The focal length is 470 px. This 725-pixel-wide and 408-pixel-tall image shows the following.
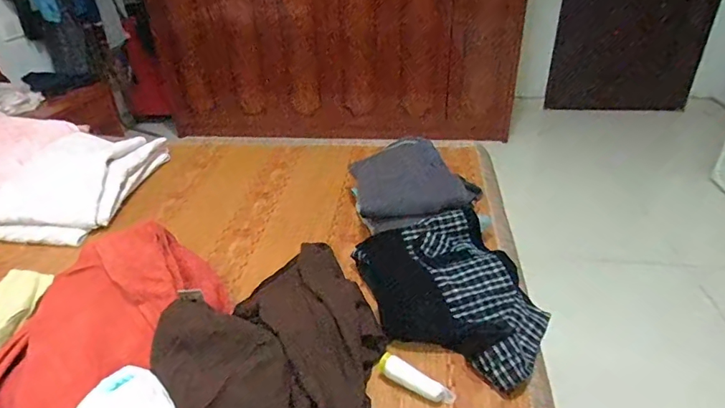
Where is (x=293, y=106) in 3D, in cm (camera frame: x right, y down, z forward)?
(-40.1, -56.5, 270.2)

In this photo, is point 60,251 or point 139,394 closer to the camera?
point 139,394

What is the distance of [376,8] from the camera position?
2255 mm

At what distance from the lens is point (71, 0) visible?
2.073 m

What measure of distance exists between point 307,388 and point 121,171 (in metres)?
0.973

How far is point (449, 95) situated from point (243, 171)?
1.390 metres

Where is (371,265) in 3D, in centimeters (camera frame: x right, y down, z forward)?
(2.0, 13.7, 103.6)

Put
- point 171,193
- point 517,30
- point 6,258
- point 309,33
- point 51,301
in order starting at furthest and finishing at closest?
point 309,33, point 517,30, point 171,193, point 6,258, point 51,301

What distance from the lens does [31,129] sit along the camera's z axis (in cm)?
159.6

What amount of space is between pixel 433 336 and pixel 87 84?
219.5cm

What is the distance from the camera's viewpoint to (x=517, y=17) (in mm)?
1865

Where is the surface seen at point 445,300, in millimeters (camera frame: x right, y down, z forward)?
(164, 190, 931)

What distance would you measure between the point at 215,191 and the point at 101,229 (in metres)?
0.340

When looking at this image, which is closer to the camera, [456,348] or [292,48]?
[456,348]

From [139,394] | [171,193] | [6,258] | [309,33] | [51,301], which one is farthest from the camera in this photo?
[309,33]

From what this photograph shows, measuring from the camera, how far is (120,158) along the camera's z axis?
139.0 cm

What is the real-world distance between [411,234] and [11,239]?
105.6 cm

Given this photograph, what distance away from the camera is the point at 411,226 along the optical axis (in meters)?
1.078

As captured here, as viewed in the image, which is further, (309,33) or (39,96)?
(309,33)

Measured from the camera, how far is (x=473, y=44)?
6.969 ft

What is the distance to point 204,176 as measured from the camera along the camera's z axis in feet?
5.073

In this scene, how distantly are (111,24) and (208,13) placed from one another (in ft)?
1.591

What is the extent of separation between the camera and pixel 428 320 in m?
0.950
